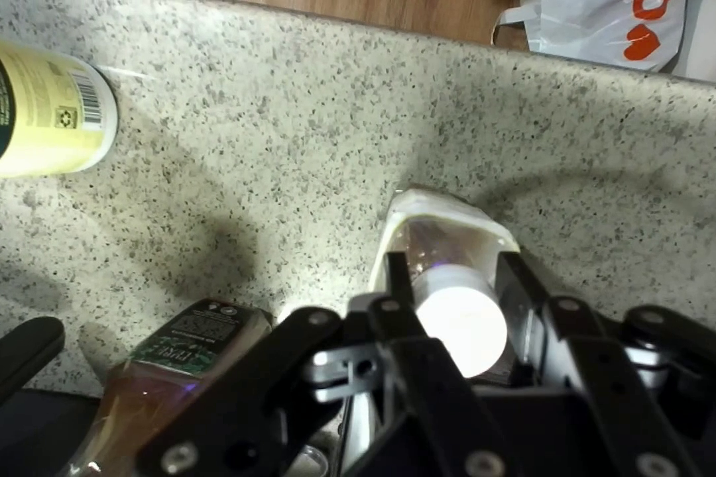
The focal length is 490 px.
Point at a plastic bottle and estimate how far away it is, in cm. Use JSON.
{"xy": [27, 98], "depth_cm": 26.4}
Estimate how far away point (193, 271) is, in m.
0.38
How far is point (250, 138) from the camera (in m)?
0.36
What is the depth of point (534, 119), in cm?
34.4
